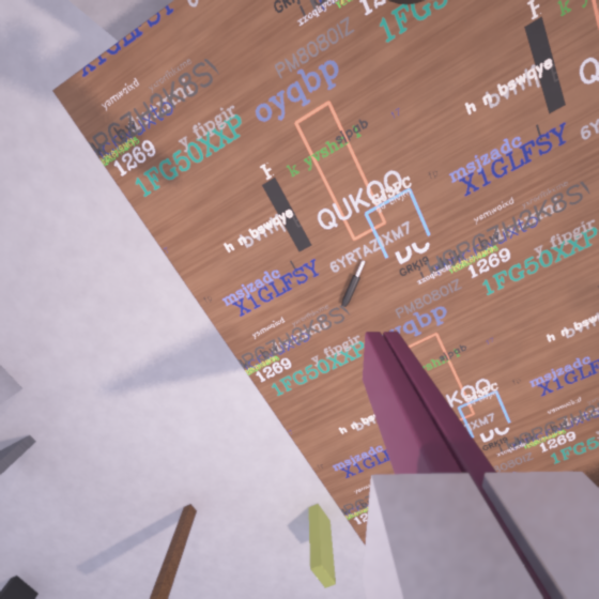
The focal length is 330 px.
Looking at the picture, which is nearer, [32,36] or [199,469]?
[32,36]

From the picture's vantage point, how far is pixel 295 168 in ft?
1.046

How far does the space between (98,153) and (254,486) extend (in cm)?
170.0

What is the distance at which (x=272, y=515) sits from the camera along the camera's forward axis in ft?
5.545

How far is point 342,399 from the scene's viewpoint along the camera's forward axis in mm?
400

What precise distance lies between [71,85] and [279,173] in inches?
8.04

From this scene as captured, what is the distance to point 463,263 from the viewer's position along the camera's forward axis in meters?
0.347

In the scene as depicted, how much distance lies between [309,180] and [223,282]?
141 millimetres

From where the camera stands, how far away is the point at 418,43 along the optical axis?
287 mm

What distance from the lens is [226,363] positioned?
141.7cm

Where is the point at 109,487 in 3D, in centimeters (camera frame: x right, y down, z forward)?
(-95.5, 94.5, 163.8)

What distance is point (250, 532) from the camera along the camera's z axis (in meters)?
1.729

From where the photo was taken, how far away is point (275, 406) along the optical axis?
404 mm

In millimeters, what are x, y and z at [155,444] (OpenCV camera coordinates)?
(-687, 692, 1554)

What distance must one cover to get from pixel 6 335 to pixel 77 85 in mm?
1541

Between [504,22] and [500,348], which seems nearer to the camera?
[504,22]

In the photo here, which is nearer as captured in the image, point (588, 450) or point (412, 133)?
point (412, 133)

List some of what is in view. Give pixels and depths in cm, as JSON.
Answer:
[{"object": "plug", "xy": [352, 286], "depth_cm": 34.7}]
